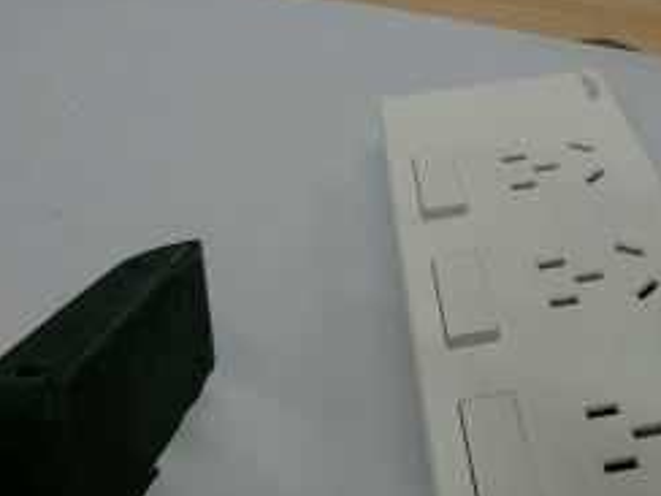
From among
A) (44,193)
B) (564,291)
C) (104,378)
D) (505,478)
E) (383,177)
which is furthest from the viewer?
(44,193)

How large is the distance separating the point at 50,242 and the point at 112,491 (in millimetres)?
187

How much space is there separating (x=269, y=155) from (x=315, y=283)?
7.0 centimetres

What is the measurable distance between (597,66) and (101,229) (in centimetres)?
21.8

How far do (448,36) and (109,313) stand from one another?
0.247m

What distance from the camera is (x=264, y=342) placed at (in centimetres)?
19.3

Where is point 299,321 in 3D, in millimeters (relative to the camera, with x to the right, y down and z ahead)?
(-9, 24, 196)

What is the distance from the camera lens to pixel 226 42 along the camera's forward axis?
0.309 metres

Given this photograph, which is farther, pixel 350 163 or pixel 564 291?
pixel 350 163

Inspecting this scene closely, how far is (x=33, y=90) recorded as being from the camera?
31.0cm

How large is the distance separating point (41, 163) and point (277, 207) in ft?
0.371

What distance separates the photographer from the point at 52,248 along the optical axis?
0.238 metres

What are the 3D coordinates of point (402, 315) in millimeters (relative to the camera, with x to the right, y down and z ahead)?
(23, 22, 189)

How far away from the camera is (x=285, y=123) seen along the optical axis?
0.259 metres

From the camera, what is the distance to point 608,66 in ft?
0.805

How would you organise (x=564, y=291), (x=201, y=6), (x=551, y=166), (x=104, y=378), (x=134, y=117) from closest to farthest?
(x=104, y=378) → (x=564, y=291) → (x=551, y=166) → (x=134, y=117) → (x=201, y=6)

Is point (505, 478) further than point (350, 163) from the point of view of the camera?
No

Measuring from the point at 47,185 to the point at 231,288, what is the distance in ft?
0.346

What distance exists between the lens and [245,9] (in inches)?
12.85

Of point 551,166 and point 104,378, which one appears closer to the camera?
point 104,378

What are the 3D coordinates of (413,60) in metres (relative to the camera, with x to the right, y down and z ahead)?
(0.039, -0.088, 0.272)

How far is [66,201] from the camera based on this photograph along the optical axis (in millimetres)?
253

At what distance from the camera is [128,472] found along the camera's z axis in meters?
0.076
